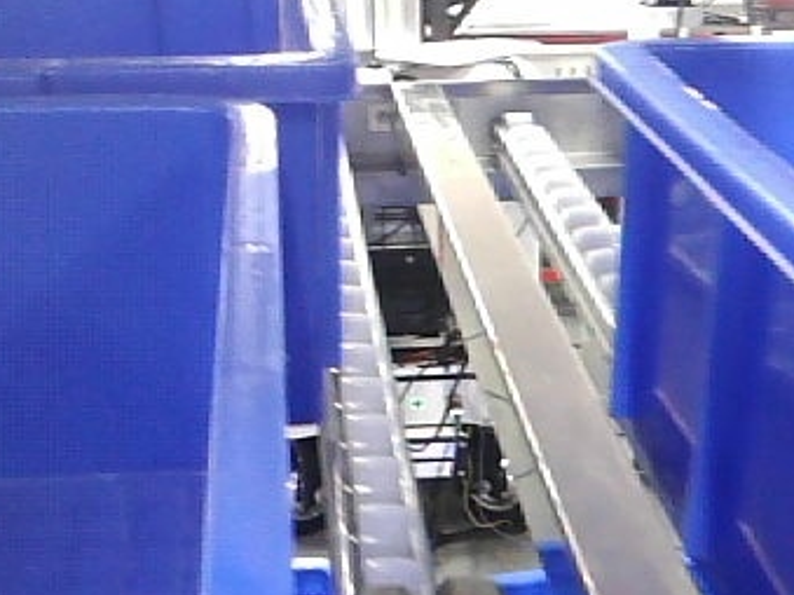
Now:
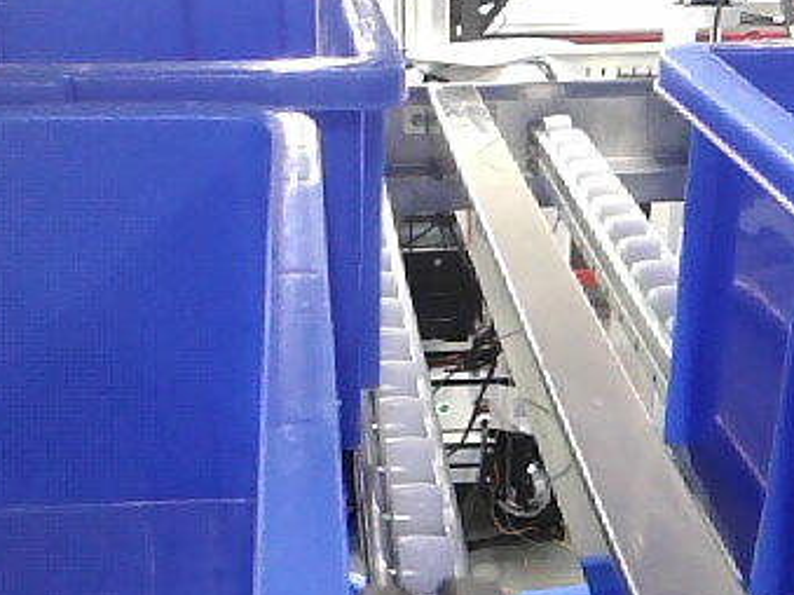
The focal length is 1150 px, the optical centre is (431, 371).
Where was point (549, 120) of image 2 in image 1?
[510, 117]
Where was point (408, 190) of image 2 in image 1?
[374, 185]
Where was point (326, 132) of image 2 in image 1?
[284, 123]
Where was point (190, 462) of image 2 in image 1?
[160, 437]
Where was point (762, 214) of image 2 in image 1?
[689, 198]
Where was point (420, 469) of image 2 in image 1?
[380, 444]
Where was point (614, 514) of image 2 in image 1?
[557, 479]
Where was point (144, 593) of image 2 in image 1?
[116, 558]
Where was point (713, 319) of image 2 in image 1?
[650, 299]
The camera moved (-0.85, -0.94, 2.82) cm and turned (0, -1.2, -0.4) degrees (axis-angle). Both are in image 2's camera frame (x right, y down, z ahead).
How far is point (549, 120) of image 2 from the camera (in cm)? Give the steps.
Match in image 1: (510, 117)
Lens distortion: small
With the camera's turn undone = (510, 117) rotated by (0, 1.2, 0.4) degrees = (536, 117)
Disparity in x = 536 - 549 = -13 px
Pixels from centre = 536 - 431 = 105 px
Depth = (focal length * move right - pixels from centre * move ahead) / disparity = (1150 * (-0.85) - 105 * 2.82) / (-13) = (-977.5 - 296.1) / (-13) = -1273.6 / (-13) = 98.0 cm
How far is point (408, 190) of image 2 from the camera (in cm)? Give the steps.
Match in image 1: (374, 185)
Lens distortion: small
With the camera's turn undone = (374, 185) rotated by (0, 1.2, 0.4) degrees = (399, 185)
Disparity in x = 399 - 408 = -9 px, too small to triangulate
Depth: about 97.4 cm
